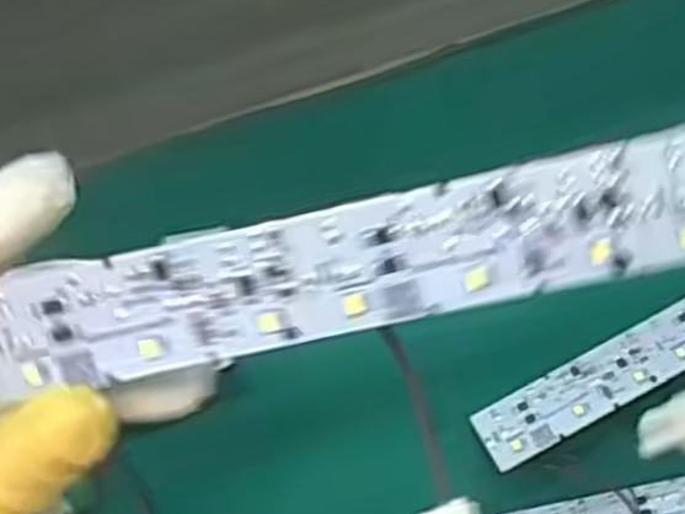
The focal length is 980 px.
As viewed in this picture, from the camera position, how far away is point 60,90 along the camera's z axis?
1.738ft

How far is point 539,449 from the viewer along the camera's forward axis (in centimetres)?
31.5

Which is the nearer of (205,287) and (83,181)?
(205,287)

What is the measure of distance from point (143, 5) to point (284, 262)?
40.8 cm

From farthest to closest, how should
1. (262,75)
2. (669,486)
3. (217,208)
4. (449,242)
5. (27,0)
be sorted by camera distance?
(262,75)
(27,0)
(217,208)
(669,486)
(449,242)

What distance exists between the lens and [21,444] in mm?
195

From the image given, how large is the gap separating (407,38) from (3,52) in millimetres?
221

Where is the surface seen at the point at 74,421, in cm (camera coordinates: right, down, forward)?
(-5.1, 3.2, 19.7)

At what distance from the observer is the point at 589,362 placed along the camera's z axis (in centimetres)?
32.9

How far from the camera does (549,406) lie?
0.323 metres

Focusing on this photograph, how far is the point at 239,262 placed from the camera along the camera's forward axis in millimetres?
187

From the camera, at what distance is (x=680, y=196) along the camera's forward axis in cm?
17.2

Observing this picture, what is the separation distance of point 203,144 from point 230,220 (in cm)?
2.9

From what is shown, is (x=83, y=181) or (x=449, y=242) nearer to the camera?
(x=449, y=242)

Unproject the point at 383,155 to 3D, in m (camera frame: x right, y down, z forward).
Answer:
(0.016, -0.040, 0.386)

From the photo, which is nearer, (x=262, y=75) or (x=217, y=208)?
(x=217, y=208)

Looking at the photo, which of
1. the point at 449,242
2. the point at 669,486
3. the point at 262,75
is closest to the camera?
the point at 449,242

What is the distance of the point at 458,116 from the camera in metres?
0.387

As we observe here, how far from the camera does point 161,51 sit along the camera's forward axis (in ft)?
1.841

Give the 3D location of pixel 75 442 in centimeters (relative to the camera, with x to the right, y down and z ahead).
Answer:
(-5.1, 3.6, 19.7)

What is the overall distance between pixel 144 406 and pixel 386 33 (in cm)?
41.8

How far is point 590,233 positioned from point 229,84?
42.0 centimetres

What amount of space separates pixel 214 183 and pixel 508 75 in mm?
122
